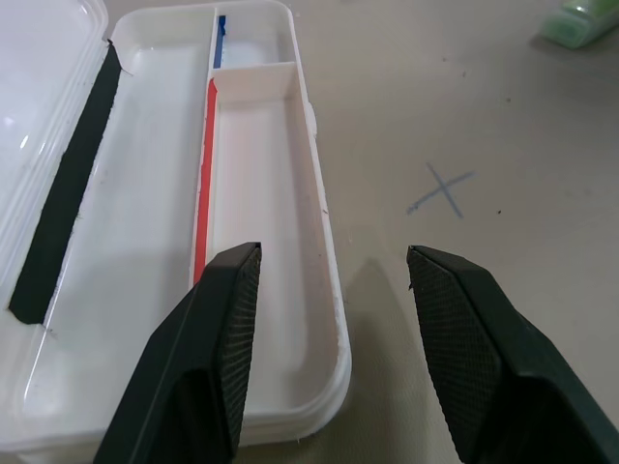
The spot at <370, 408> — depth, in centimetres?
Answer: Its depth is about 9.7 cm.
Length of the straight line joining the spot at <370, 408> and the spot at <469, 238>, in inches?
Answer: I get 2.6 in.
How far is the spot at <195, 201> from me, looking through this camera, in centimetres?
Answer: About 13.1 cm.
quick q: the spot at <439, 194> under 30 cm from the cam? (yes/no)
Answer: yes
